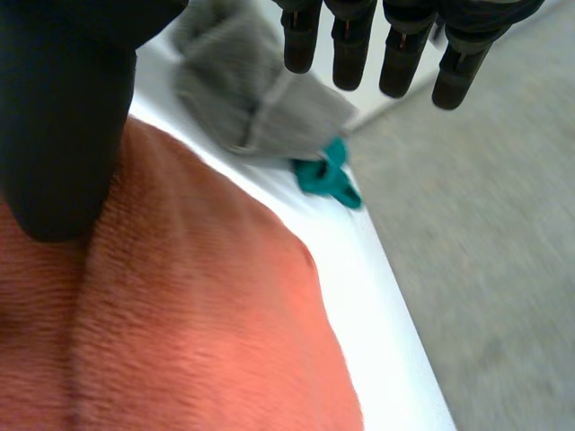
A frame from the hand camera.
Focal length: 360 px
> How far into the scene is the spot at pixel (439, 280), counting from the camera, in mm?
About 675 millimetres from the camera.
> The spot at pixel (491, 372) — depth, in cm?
Roughly 57.5 centimetres from the viewpoint.
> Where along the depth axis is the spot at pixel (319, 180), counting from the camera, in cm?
Maybe 47.1 centimetres.
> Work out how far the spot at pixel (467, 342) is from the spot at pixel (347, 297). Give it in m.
My estimate is 0.319 metres.
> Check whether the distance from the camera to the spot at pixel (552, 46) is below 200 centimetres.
Yes.
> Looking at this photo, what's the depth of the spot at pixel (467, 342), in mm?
Approximately 611 millimetres.
